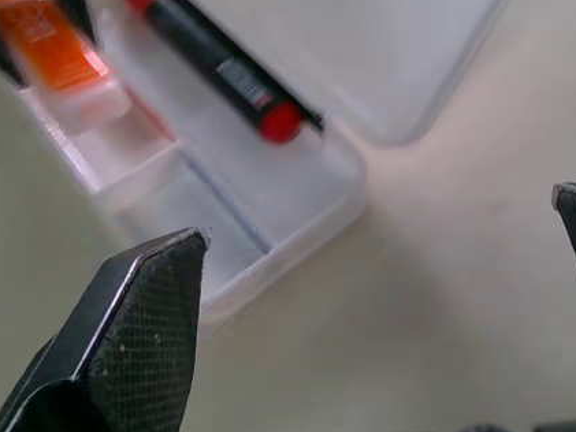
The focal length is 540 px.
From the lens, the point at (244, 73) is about 21.9 centimetres away.
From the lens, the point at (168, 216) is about 20.7 centimetres away.
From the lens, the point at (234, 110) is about 22.3 centimetres away.
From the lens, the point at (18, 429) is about 6.0 centimetres away.
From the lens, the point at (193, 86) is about 23.8 centimetres away.
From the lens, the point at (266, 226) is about 20.3 centimetres away.
